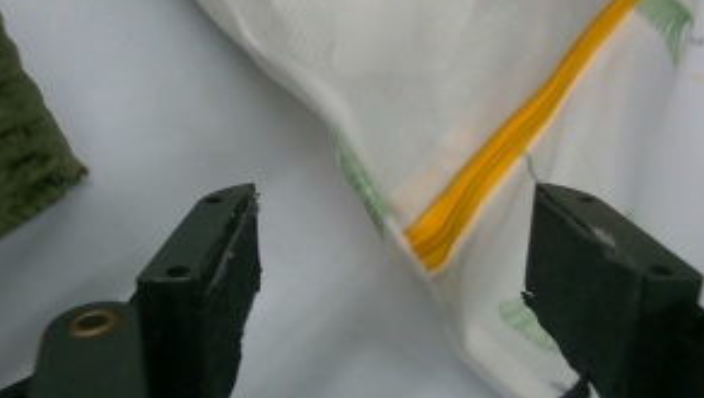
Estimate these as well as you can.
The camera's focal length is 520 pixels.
How far is the surface at x=601, y=22 from the surface at x=309, y=382 (inches)? Approximately 7.3 in.
Let me know the depth of the surface at x=128, y=126. (Unit: inches) Looks like 6.7 in.
Camera-to-surface at x=519, y=27 range (inches)? Approximately 7.8 in.
depth of the surface at x=649, y=179
(Unit: inches) That's 7.4 in.
I want to know how far the surface at x=601, y=22 is from the camera. (Unit: inches) The depth is 8.5 in.
What distance separates the surface at x=309, y=382 from the camera (inches)? It's about 5.5 in away.
Check whether the distance from the camera to the surface at x=218, y=215 is below 5 in. Yes.
